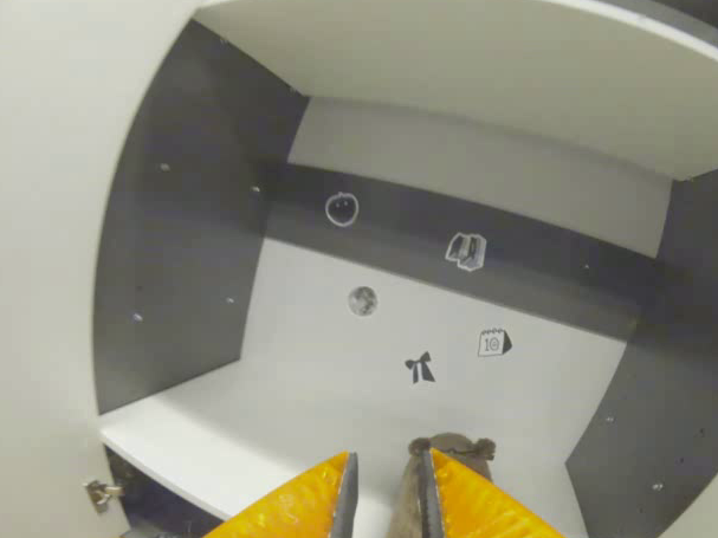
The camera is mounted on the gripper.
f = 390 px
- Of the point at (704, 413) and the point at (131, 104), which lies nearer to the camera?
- the point at (704, 413)
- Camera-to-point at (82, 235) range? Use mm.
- 232mm
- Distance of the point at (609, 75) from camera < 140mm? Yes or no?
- no
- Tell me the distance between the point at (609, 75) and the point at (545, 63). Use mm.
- 51mm
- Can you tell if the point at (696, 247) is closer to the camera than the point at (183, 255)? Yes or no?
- yes
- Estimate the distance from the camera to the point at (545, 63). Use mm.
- 224mm
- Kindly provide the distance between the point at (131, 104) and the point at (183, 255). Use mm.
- 187mm
